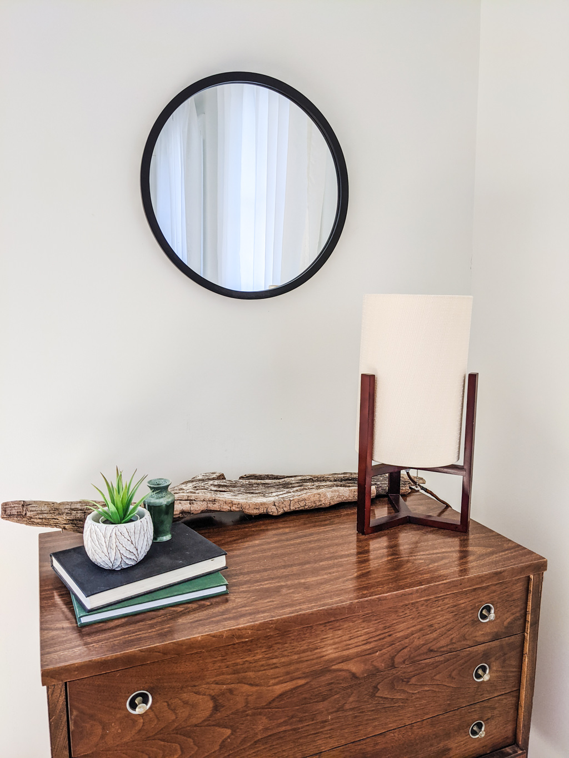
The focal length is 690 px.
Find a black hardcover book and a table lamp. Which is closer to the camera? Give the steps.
Black hardcover book: pixel (140, 575), depth ≈ 96.3 cm
Table lamp: pixel (413, 400), depth ≈ 116.5 cm
Comparison: 96.3 < 116.5
Answer: black hardcover book
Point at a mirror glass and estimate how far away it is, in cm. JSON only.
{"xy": [243, 187], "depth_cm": 136.7}
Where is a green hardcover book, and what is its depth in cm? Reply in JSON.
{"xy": [154, 599], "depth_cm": 95.4}
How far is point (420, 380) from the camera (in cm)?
115.9
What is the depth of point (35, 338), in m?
1.269
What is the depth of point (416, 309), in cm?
114.0
